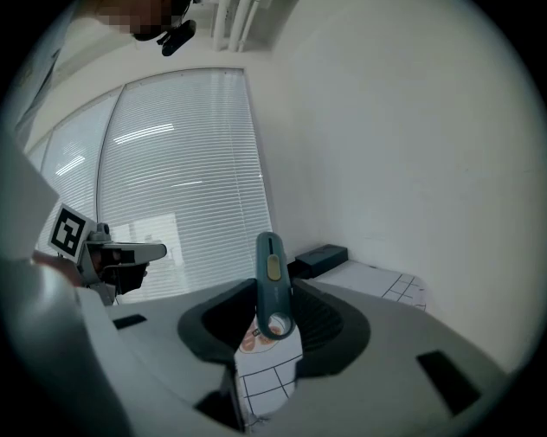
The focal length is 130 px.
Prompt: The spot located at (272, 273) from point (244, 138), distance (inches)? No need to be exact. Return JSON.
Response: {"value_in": 33}

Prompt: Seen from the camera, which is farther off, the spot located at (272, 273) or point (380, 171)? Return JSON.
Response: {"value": "point (380, 171)"}

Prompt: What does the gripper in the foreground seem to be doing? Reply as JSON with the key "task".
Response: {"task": "holding a slim handheld tool upright above a table"}

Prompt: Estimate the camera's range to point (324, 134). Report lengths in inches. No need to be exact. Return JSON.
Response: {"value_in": 23}

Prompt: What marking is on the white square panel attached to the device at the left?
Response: A black-and-white fiducial marker

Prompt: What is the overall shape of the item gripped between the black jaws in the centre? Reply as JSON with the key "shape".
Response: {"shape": "long and narrow with rounded ends"}

